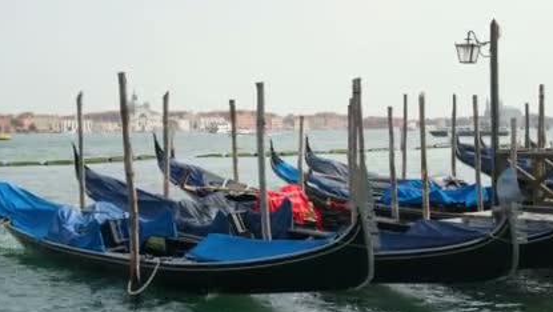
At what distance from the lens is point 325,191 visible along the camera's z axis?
41.1ft

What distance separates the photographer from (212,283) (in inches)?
277

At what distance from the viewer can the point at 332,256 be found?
624 centimetres

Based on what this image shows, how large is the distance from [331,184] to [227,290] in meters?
5.97

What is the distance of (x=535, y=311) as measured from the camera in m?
6.87

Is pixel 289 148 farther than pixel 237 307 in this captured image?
Yes

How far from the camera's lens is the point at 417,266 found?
705cm

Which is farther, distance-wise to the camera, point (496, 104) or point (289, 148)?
point (289, 148)

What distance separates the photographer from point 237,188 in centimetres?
1235

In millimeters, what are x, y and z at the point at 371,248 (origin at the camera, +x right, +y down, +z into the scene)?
(681, 667, 6136)

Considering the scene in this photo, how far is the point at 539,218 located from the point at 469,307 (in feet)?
5.26

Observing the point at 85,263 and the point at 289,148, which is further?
the point at 289,148

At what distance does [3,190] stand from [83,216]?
156 centimetres

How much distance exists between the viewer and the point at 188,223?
8974 millimetres

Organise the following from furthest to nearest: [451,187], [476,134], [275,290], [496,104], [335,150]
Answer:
[335,150], [451,187], [476,134], [496,104], [275,290]

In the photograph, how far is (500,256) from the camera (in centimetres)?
680

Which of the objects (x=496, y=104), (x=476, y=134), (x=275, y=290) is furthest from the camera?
(x=476, y=134)

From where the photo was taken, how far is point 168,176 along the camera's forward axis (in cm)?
1182

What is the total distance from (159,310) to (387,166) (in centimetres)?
2719

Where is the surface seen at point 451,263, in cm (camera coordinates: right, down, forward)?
(142, 87, 694)

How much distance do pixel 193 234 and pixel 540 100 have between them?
6.66m

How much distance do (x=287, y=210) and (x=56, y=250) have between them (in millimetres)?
2466

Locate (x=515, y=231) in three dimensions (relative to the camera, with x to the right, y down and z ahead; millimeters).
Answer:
(1872, 591, 6697)
